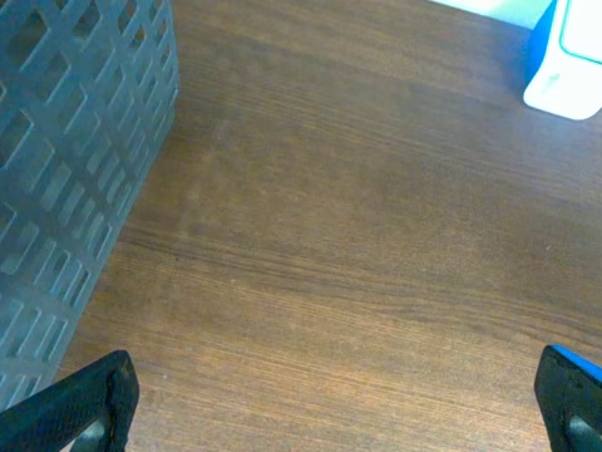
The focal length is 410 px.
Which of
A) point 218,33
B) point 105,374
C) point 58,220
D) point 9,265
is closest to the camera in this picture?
point 105,374

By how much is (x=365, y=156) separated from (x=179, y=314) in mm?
237

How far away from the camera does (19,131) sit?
7.65 inches

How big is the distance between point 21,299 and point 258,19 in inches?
15.64

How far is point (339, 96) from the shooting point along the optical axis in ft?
1.493

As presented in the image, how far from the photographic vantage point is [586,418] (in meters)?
0.072

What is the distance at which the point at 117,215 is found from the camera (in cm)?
34.9

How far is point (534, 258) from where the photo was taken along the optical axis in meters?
0.391

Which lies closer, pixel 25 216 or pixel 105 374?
pixel 105 374

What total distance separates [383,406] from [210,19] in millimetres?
455

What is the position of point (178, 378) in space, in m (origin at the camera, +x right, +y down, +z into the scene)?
(-0.097, 0.122, 0.335)

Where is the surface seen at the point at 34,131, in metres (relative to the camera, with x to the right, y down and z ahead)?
(-0.125, -0.045, 0.204)

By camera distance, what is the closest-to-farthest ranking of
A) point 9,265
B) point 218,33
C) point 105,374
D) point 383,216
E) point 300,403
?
point 105,374 → point 9,265 → point 300,403 → point 383,216 → point 218,33

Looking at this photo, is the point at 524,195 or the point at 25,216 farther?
the point at 524,195

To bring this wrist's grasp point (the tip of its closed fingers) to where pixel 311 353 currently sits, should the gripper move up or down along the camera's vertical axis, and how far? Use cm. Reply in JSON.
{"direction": "down", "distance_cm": 7.4}

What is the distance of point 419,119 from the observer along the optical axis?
0.449 metres

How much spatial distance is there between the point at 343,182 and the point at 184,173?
15.5 centimetres

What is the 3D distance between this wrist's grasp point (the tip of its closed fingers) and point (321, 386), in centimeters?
26.1

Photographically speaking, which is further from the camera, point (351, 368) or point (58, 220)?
point (351, 368)

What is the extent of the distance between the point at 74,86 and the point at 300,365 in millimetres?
253

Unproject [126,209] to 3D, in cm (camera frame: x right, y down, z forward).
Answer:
(-15.0, -1.5, 36.8)

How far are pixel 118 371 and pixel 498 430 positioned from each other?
0.345m

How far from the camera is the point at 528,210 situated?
412mm

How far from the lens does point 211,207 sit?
39.4cm

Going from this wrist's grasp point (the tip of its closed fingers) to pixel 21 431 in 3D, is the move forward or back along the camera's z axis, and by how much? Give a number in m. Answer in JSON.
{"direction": "back", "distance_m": 0.029}

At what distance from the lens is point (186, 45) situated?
469mm

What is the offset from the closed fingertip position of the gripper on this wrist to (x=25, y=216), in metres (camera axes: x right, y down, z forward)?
(-0.147, -0.039, 0.124)
